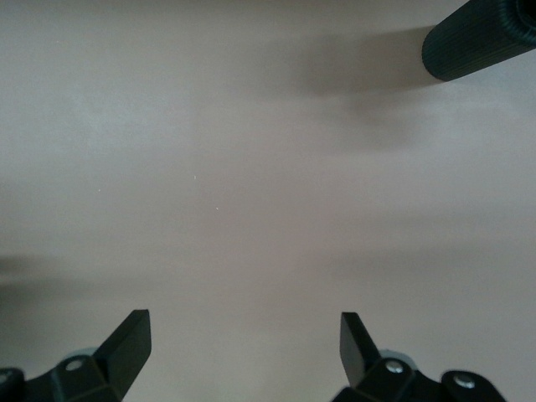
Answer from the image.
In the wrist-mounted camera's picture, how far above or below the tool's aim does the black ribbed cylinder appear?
Up: 23.5cm.

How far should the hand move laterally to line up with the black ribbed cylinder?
Right: 27.2cm.

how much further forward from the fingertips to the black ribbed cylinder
24.6cm.

